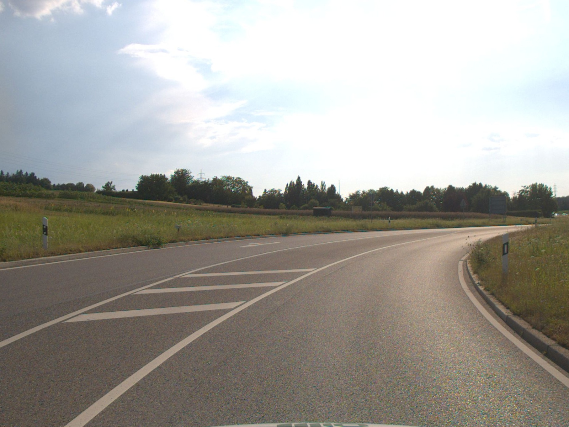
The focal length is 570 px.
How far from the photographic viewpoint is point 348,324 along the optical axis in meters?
8.11

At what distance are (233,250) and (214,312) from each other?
42.5 ft

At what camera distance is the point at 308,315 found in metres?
8.65

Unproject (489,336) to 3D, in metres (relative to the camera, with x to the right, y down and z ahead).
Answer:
(2.68, 1.53, 7.48)

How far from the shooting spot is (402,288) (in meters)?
12.0

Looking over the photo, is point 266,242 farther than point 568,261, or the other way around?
point 266,242

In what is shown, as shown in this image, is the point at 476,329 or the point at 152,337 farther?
the point at 476,329

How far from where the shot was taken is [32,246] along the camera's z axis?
17718 mm

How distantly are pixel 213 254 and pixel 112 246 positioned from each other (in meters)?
3.34

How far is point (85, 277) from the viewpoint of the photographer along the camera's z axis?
40.8 feet

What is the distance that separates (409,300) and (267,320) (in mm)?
3261

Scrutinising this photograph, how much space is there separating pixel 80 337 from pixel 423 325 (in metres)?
4.58

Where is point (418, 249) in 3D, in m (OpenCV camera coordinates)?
(5.68, 1.48, 24.37)

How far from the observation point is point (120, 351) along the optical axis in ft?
20.4

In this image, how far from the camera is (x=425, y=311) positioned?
914 cm

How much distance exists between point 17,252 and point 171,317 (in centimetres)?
863

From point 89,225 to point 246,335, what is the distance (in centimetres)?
1890

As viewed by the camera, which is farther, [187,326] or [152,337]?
[187,326]

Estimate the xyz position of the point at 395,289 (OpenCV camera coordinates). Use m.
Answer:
(2.28, 1.49, 11.75)

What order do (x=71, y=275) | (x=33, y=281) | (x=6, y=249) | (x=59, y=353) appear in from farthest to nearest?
(x=6, y=249)
(x=71, y=275)
(x=33, y=281)
(x=59, y=353)

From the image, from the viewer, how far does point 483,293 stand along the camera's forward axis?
11474 mm

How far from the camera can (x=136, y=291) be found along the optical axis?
420 inches

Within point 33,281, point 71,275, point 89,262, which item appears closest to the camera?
point 33,281
